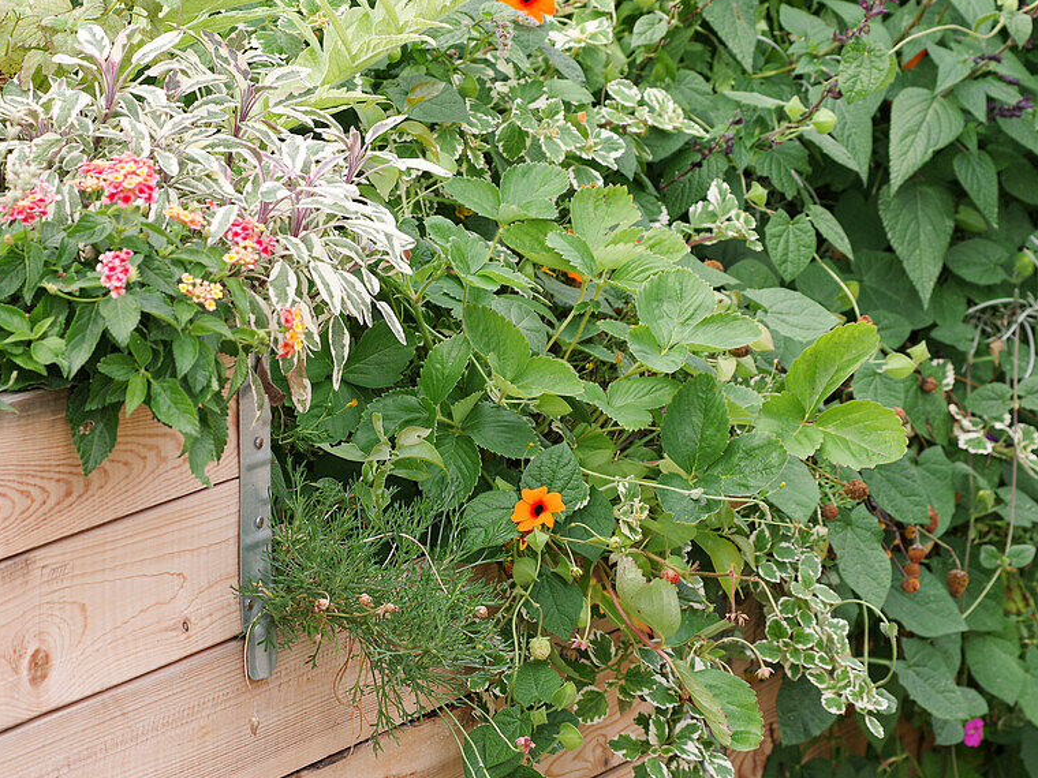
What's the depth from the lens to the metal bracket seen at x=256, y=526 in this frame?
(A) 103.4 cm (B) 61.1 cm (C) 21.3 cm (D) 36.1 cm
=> A
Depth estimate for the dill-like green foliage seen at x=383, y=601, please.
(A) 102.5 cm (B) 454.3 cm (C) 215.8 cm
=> A
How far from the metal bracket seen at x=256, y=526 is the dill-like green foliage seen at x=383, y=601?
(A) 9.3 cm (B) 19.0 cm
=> A
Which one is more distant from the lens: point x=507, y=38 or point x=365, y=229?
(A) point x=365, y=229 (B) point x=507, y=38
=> B
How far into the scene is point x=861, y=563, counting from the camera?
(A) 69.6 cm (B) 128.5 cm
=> B
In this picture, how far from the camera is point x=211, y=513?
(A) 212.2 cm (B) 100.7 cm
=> B
